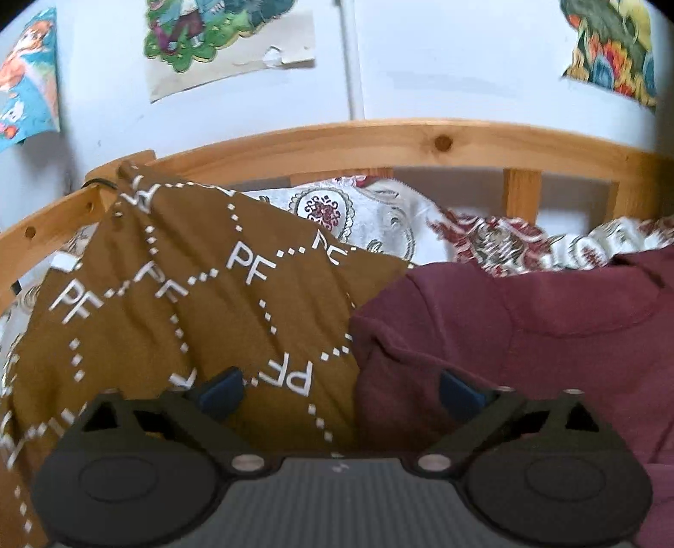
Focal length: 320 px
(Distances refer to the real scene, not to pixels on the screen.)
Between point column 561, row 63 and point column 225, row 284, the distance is 50.8 cm.
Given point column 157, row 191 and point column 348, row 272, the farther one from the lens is point column 348, row 272.
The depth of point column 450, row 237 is 32.2 cm.
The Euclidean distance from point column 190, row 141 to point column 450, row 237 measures 37.4 cm.
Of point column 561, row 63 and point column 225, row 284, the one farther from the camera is point column 561, row 63.
